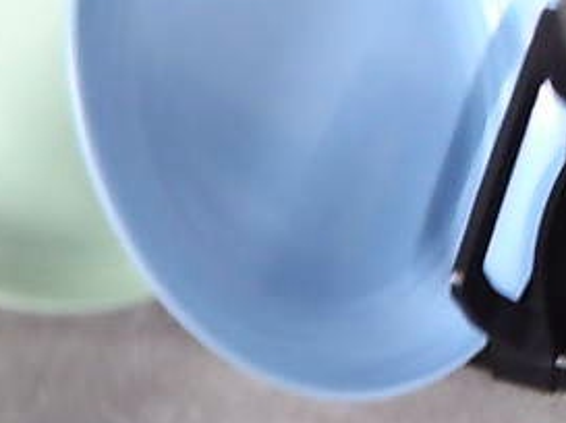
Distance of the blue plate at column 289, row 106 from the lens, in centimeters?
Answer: 31.4 centimeters
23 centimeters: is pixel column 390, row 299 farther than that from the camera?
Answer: yep
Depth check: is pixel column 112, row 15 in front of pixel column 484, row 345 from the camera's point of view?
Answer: yep
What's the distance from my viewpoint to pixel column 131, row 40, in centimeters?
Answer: 27.6 centimeters
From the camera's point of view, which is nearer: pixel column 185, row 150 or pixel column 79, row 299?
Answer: pixel column 185, row 150
